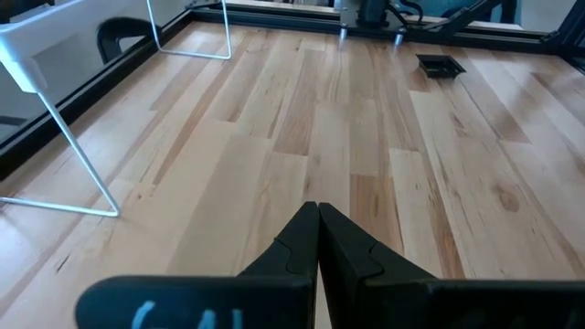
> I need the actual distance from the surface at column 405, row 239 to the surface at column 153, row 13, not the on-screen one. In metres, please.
around 0.513 metres
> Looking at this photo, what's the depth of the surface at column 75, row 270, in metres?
around 0.216 metres
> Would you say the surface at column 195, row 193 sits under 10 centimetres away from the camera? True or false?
false
